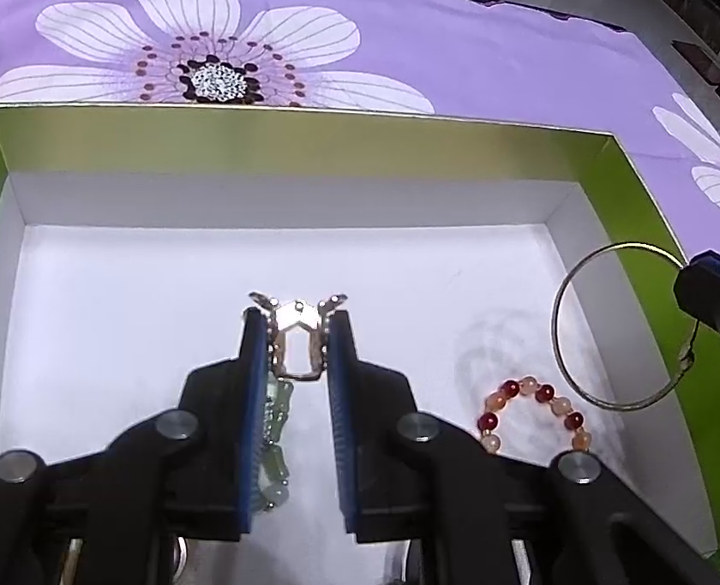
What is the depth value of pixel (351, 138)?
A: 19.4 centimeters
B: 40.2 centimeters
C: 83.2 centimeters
A
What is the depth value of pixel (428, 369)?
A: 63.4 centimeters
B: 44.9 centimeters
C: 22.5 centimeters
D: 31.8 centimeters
C
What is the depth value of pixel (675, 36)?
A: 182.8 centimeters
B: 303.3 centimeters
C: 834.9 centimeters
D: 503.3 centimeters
A
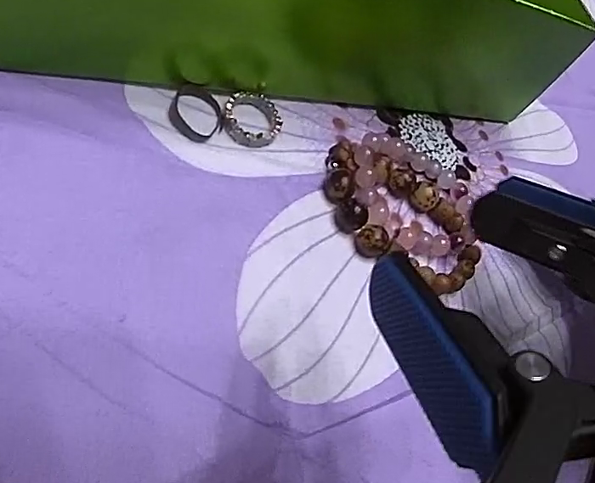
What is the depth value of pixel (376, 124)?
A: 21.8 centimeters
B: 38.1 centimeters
A
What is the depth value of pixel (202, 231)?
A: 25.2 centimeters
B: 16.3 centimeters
B
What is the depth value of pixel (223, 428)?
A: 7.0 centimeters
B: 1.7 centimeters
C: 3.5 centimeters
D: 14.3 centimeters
D
